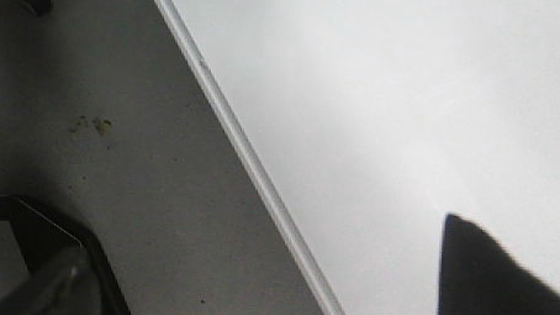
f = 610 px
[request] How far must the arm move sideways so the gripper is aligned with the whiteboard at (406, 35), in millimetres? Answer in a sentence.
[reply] Relative to the jaws, the side-to-side position of the whiteboard at (406, 35) is 79 millimetres right.
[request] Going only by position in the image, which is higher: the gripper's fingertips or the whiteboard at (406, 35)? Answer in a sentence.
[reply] In the image, the whiteboard at (406, 35) appears higher than the gripper's fingertips.
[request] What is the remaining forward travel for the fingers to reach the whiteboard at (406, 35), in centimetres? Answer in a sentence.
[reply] The forward distance from the fingertips along the gripper's pointing direction to the whiteboard at (406, 35) is 25.2 centimetres.
